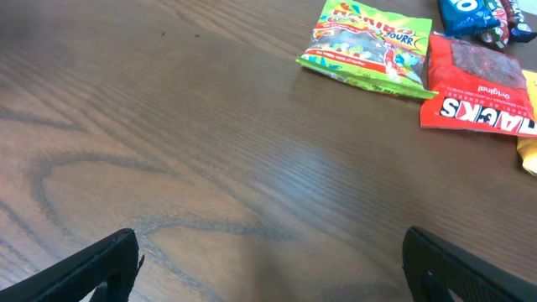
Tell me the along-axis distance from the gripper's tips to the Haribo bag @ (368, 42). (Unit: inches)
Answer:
10.1 in along the approach axis.
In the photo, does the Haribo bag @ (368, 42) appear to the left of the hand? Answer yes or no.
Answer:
No
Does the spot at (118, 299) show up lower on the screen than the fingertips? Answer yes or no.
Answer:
Yes.
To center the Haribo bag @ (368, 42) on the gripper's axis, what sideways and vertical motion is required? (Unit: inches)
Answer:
Move the gripper 4.5 in to the right and 2.2 in up.
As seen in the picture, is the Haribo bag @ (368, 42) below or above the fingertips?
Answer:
In the picture, the Haribo bag @ (368, 42) is above the fingertips.
